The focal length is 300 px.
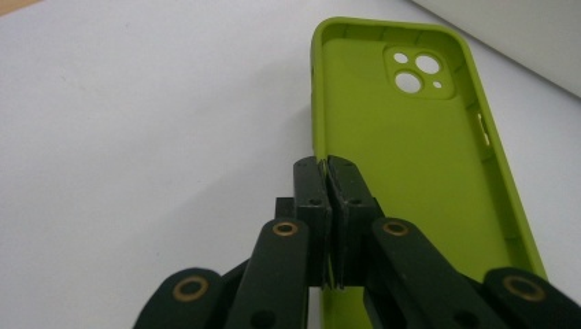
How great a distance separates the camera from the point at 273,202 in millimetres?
149

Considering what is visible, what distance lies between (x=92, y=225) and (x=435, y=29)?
0.615 ft

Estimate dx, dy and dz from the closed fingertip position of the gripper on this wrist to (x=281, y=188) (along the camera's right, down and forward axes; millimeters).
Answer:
(-14, 5, 40)

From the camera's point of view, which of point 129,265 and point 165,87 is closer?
point 129,265

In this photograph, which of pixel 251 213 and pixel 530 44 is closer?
pixel 251 213

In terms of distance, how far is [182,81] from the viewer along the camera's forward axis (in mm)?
185

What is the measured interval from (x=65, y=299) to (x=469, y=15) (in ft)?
0.906

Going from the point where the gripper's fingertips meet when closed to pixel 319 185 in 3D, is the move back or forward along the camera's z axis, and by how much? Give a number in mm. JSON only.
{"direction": "back", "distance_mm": 30}

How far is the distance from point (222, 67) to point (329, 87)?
3.73 inches

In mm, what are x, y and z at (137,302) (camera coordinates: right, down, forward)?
(-66, 59, 127)

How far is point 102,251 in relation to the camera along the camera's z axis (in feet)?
0.448

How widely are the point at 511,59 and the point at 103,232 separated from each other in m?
0.266

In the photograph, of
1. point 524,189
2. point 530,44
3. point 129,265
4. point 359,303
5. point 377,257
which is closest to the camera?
point 377,257

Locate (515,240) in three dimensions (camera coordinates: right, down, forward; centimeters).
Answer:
(7.1, 2.4, 9.3)

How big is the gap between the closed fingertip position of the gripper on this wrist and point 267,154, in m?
0.055

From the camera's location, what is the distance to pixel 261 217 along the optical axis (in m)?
0.145

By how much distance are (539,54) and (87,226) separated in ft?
0.889

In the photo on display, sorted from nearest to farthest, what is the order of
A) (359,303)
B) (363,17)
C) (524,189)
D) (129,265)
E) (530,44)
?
1. (359,303)
2. (129,265)
3. (524,189)
4. (530,44)
5. (363,17)

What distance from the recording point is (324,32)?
0.132m

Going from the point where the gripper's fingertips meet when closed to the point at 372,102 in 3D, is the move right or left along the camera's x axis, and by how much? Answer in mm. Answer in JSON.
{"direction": "right", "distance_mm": 24}

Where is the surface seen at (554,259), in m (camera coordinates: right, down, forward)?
(0.124, 0.045, 0.139)

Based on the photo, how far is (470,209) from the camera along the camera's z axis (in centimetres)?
10.0

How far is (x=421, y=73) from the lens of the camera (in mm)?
136

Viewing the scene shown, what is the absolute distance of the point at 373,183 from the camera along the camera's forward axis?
0.101 m

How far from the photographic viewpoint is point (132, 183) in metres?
0.153

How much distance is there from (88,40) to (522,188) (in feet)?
0.924

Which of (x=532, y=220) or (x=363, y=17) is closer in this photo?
(x=532, y=220)
